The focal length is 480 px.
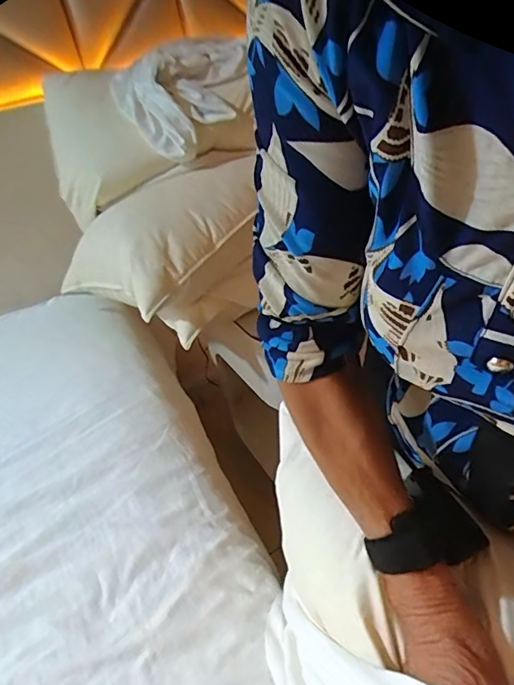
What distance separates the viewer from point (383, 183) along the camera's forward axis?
22.3 centimetres

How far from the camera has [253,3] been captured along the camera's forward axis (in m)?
0.225

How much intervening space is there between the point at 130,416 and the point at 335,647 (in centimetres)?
51.4

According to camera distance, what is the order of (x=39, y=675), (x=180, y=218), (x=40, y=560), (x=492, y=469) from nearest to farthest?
(x=492, y=469) < (x=39, y=675) < (x=40, y=560) < (x=180, y=218)

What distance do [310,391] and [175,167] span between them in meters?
0.709

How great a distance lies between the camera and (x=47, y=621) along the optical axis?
53.5 cm

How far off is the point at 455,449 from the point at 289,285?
0.555 feet

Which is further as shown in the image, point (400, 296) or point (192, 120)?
point (192, 120)

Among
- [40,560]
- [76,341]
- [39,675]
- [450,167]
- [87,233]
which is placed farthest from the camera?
[76,341]

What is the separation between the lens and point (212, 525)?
61.6 centimetres

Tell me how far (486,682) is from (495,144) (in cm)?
29.3

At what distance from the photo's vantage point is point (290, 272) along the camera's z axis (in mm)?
307

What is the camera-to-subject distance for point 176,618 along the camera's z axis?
511 millimetres

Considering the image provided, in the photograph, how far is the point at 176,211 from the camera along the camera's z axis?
84.5 centimetres

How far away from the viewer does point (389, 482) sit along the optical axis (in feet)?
1.083

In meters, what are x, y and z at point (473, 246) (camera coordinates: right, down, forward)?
(0.098, -0.043, 0.218)

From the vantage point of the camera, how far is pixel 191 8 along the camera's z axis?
1178mm

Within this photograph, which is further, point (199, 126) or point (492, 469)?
point (199, 126)

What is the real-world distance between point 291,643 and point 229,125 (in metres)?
0.807

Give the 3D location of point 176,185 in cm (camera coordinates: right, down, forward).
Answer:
(-14.8, -28.9, 88.2)

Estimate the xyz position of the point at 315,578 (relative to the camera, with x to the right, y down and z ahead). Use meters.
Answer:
(0.049, 0.198, 0.402)

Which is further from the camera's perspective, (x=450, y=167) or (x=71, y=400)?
(x=71, y=400)

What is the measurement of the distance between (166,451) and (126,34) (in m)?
0.948
